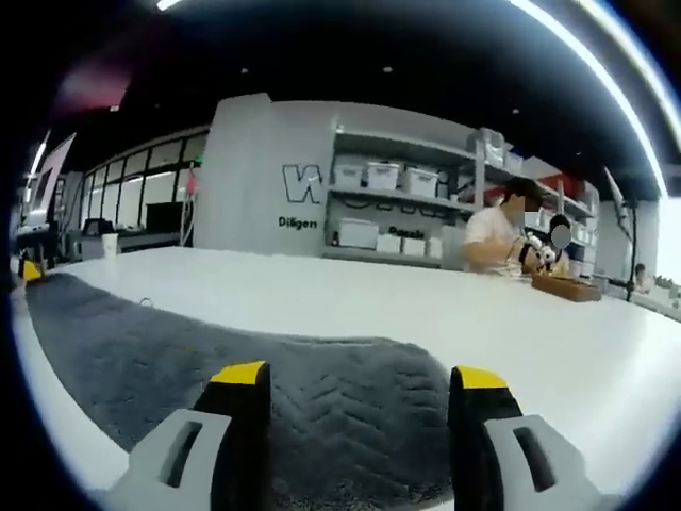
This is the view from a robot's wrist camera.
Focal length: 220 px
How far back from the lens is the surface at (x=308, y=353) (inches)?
7.2 in
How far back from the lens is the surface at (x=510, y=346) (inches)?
9.3 in
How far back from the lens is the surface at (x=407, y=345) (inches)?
8.1 in
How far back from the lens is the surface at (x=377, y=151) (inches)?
92.0 in
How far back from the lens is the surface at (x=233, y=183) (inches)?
92.2 in
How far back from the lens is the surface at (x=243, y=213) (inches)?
96.2 in
